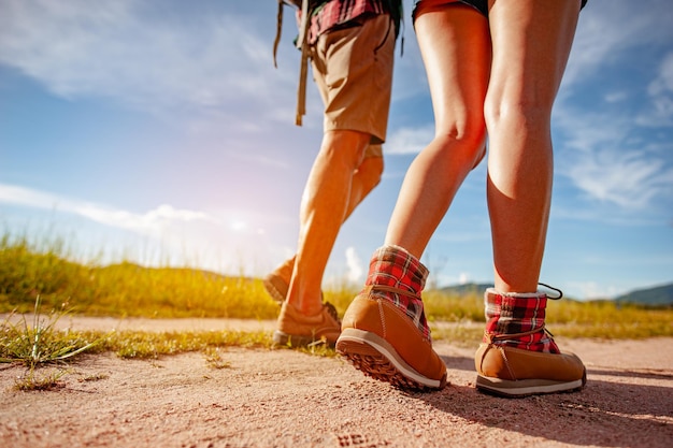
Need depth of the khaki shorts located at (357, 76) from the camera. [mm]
1294 mm
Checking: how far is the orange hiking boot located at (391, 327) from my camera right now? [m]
0.813 m
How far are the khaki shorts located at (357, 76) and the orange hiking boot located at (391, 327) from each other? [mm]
663 mm
